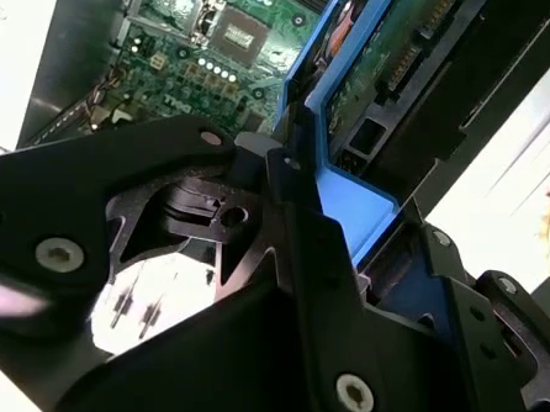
Give me the depth of the processor chip at [239, 36].
0.422 meters.
How much is the width of the processor chip at [239, 36]?
0.041 meters.
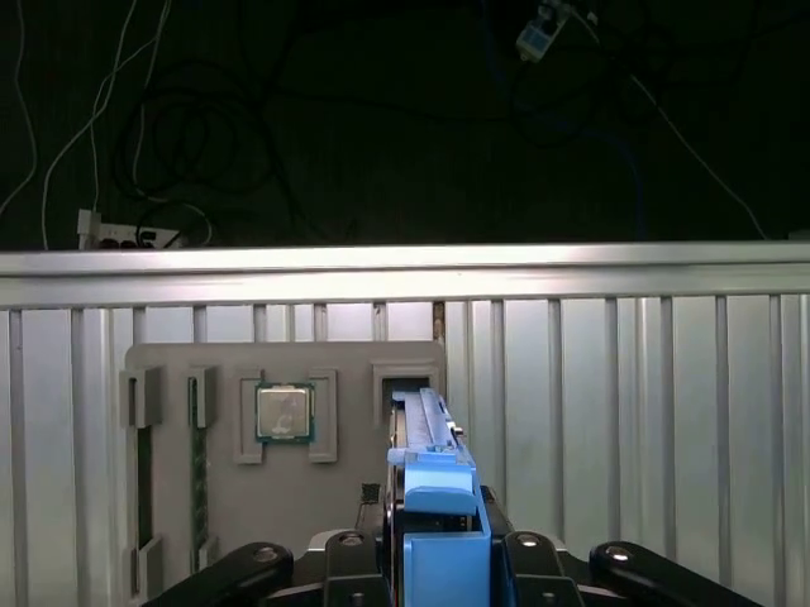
Give me the depth of the processor chip.
0.314 meters.
